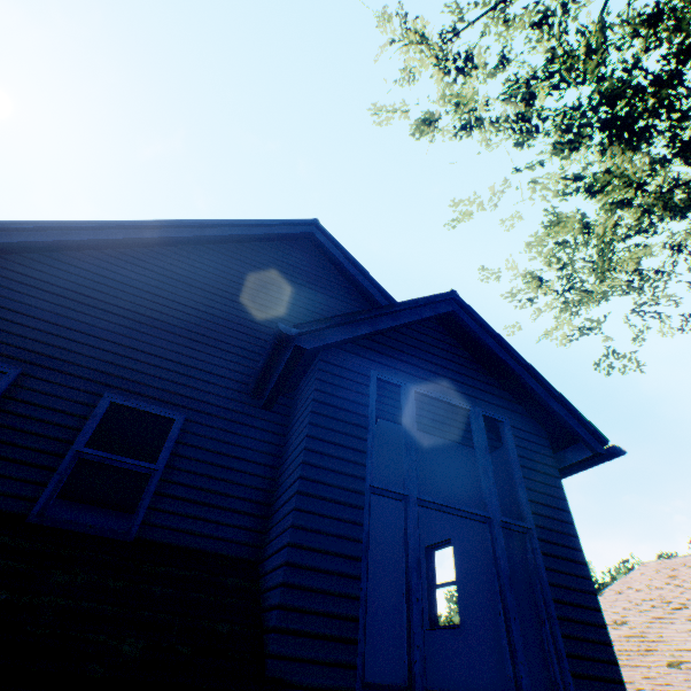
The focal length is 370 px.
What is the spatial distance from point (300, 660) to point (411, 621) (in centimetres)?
118

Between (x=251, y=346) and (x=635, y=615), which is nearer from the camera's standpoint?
(x=251, y=346)

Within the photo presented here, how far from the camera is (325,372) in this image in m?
5.02

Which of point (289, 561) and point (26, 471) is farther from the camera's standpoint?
point (26, 471)

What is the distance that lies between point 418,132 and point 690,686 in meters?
16.4

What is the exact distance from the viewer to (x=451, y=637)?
7.06 metres

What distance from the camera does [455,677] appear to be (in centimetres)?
668

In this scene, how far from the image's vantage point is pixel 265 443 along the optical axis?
17.3ft

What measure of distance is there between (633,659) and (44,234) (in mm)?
16875

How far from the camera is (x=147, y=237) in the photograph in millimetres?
6100

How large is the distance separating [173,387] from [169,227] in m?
3.00

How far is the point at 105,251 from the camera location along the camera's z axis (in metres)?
6.06

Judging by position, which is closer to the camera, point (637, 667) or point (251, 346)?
point (251, 346)

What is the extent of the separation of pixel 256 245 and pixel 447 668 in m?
9.07

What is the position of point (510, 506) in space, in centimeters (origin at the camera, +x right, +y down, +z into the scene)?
(274, 269, 617)

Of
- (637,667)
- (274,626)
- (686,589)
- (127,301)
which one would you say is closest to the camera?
(274,626)

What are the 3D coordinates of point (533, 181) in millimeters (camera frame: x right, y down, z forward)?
(4805, -4186, 9499)

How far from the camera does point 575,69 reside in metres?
8.99

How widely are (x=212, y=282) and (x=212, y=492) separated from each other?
3.71m

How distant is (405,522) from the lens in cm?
426

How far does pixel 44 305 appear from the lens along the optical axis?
16.7 ft

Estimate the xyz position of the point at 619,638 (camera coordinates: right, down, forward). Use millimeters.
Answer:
(8314, 8911, 11311)

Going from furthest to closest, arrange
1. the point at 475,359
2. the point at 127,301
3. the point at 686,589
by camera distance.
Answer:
the point at 686,589 → the point at 475,359 → the point at 127,301
